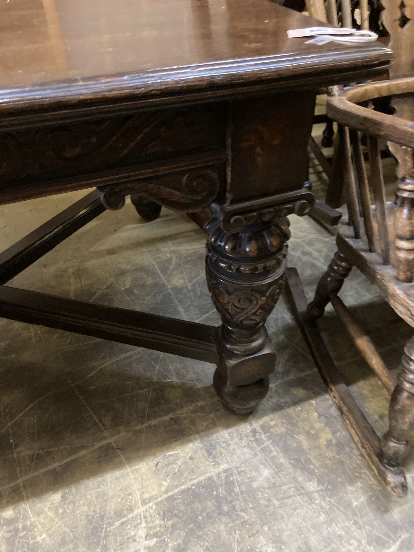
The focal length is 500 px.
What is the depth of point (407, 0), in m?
1.187
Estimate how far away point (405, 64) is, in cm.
122.6
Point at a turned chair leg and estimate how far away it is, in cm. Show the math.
Pixel: (328, 286)
Opposite edges: (308, 322), (344, 257)
Apparent span = sqrt((344 - 308)^2 + (322 - 257)^2) = 74 px
Actual span: about 18.1 cm
Depth = focal length * actual span / apparent span = 500 * 18.1 / 74 = 122.3 cm
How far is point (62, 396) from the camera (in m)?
1.212
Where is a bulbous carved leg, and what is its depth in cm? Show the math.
Pixel: (246, 306)
Opposite edges: (241, 412), (250, 225)
Apparent span = sqrt((250 - 241)^2 + (412 - 225)^2) = 187 px
Actual span: about 35.0 cm
Depth = focal length * actual span / apparent span = 500 * 35.0 / 187 = 93.6 cm
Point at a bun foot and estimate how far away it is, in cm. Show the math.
Pixel: (240, 394)
Opposite edges: (215, 391), (265, 396)
Apparent span = sqrt((265 - 215)^2 + (396 - 391)^2) = 50 px
Actual span: about 11.1 cm
Depth = focal length * actual span / apparent span = 500 * 11.1 / 50 = 111.0 cm
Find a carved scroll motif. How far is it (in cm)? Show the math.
Pixel: (168, 190)
Opposite edges: (100, 195), (218, 186)
Apparent span = sqrt((218 - 100)^2 + (195 - 186)^2) = 118 px
Actual span: about 18.0 cm
Depth = focal length * actual span / apparent span = 500 * 18.0 / 118 = 76.3 cm
